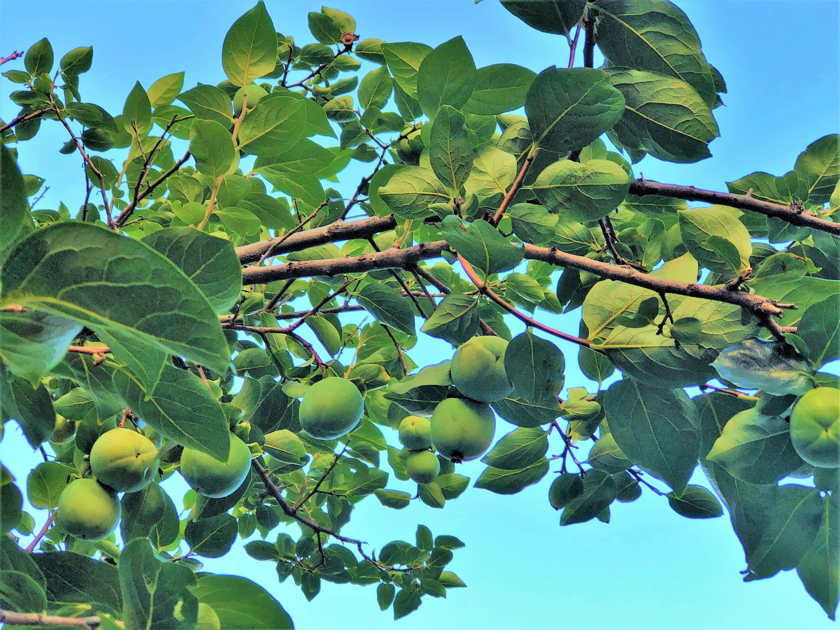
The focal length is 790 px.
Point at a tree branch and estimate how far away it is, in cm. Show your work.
Location: (317, 237)
Opposite edges: (236, 254), (394, 220)
Size in the image = √((394 − 236)² + (254 − 220)²) = 162 px
Physical size ≈ 13.1 cm
Depth = focal length × physical size / size in the image = 790 × 13.1 / 162 = 63.9 cm
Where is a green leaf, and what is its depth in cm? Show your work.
Location: (179, 410)
Opposite edges: (114, 371), (229, 440)
Size in the image = √((229 − 114)² + (440 − 371)²) = 134 px
Physical size ≈ 8.0 cm
Depth = focal length × physical size / size in the image = 790 × 8.0 / 134 = 47.2 cm
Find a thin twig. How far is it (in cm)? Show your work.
Location: (515, 311)
Opposite edges: (458, 259), (589, 346)
Size in the image = √((589 − 458)² + (346 − 259)²) = 157 px
Physical size ≈ 10.3 cm
Depth = focal length × physical size / size in the image = 790 × 10.3 / 157 = 51.8 cm
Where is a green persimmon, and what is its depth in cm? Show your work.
Location: (217, 470)
Opposite edges: (184, 477), (250, 461)
Size in the image = √((250 − 184)² + (477 − 461)²) = 68 px
Physical size ≈ 5.2 cm
Depth = focal length × physical size / size in the image = 790 × 5.2 / 68 = 60.4 cm
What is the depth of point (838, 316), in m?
0.454
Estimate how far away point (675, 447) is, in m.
0.523
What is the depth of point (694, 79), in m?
0.521
